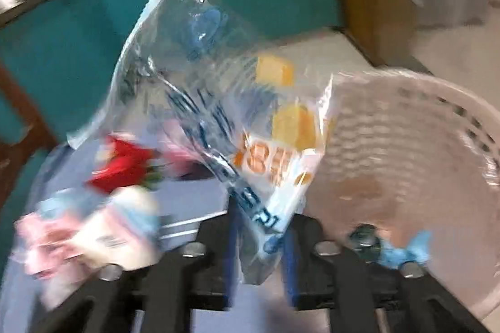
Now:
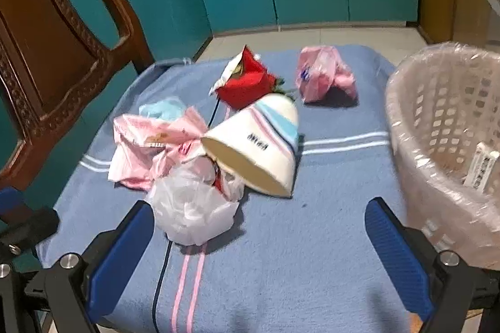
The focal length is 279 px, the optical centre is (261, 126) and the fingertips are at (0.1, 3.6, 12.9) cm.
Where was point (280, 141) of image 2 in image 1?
[130, 237]
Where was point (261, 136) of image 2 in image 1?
[113, 236]
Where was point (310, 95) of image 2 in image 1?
[175, 171]
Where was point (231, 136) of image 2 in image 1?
[87, 241]
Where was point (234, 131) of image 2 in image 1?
[89, 236]
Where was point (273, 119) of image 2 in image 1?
[124, 216]
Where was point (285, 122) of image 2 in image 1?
[136, 215]
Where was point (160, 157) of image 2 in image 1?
[55, 253]
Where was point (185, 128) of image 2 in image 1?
[66, 227]
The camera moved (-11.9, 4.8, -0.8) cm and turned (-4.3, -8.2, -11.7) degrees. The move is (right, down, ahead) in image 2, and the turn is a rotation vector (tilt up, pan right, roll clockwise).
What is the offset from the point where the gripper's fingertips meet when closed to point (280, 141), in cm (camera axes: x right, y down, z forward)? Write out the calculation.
Match in image 1: (130, 237)
Lens distortion: too large to triangulate
Depth ≈ 25.2 cm
Right of the camera = (x - centre x) * depth / focal length = (280 - 261) * 25.2 / 279 = 1.7 cm
Down from the camera = (y - centre y) * depth / focal length = (141 - 126) * 25.2 / 279 = 1.4 cm
From the fingertips = (right, down, depth) - fingertips = (1.7, 1.4, 25.2) - (0.1, 3.6, 12.9) = (1.6, -2.2, 12.3) cm
Between the fingers? no
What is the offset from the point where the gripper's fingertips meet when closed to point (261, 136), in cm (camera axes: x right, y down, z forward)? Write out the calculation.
Match in image 1: (113, 236)
Lens distortion: too large to triangulate
Depth ≈ 24.5 cm
Right of the camera = (x - centre x) * depth / focal length = (261 - 261) * 24.5 / 279 = 0.0 cm
Down from the camera = (y - centre y) * depth / focal length = (136 - 126) * 24.5 / 279 = 0.9 cm
From the fingertips = (right, down, depth) - fingertips = (0.0, 0.9, 24.5) - (0.1, 3.6, 12.9) = (-0.1, -2.7, 11.6) cm
Between the fingers? no
